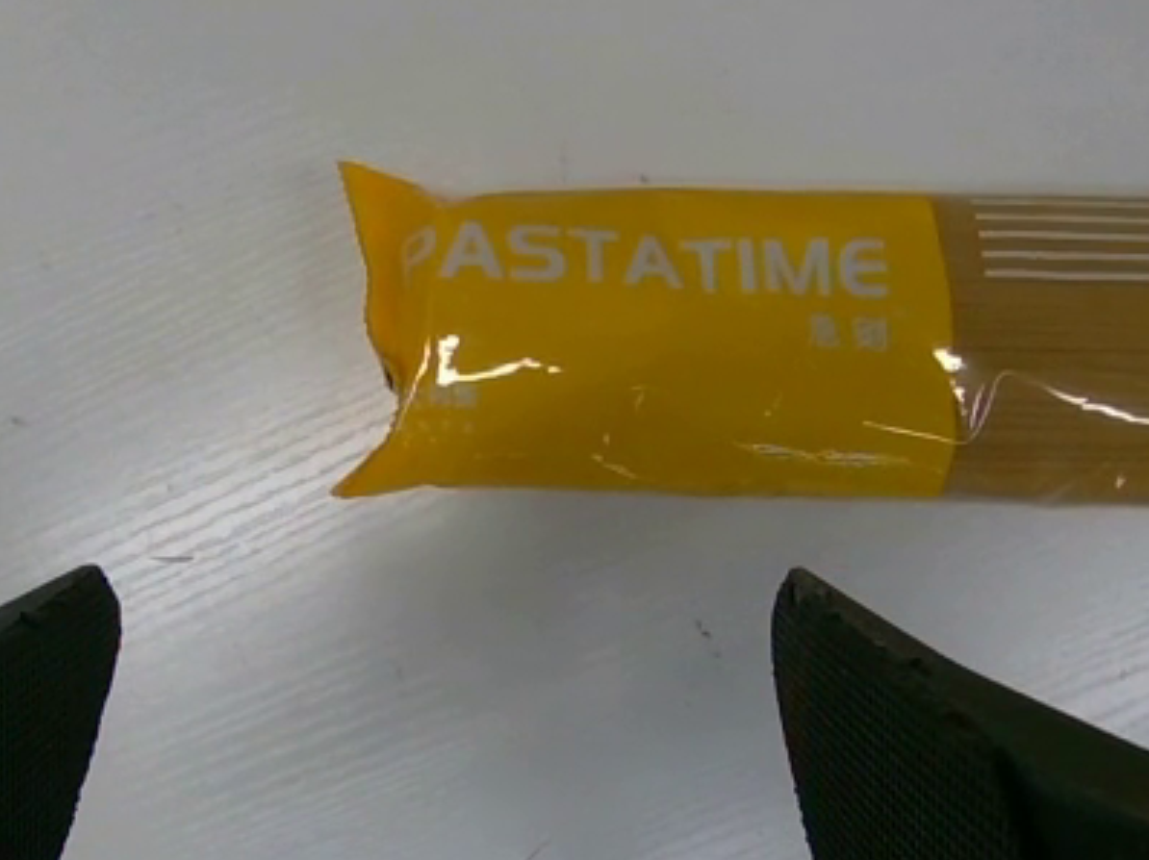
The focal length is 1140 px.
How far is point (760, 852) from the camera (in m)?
0.310
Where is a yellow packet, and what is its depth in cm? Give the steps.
Position in the image: (685, 341)
Opposite edges: (871, 490), (874, 193)
Apparent span = sqrt((874 - 871)^2 + (490 - 193)^2) = 297 px
True span: about 7.8 cm
Depth = focal length * true span / apparent span = 1140 * 7.8 / 297 = 29.9 cm
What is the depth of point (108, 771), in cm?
30.9
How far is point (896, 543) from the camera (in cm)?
31.1
